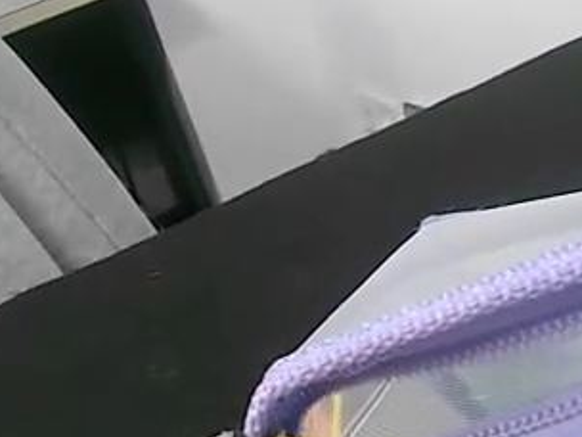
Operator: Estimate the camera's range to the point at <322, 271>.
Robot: 35.2 cm
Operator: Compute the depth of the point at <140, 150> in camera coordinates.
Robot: 143.5 cm
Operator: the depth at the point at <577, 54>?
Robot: 42.5 cm
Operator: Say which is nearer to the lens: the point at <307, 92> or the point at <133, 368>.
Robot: the point at <133, 368>
